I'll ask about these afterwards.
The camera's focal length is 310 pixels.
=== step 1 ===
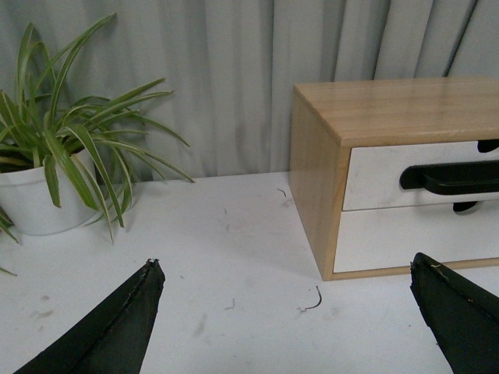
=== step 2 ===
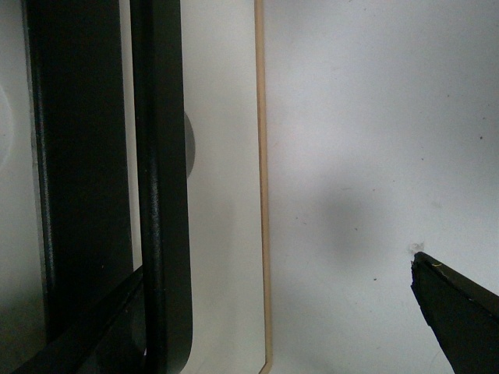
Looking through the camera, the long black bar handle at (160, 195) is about 8.2 centimetres away.
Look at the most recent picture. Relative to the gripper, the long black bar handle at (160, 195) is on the left.
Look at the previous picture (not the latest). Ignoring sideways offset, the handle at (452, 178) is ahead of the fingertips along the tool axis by 21.2 centimetres.
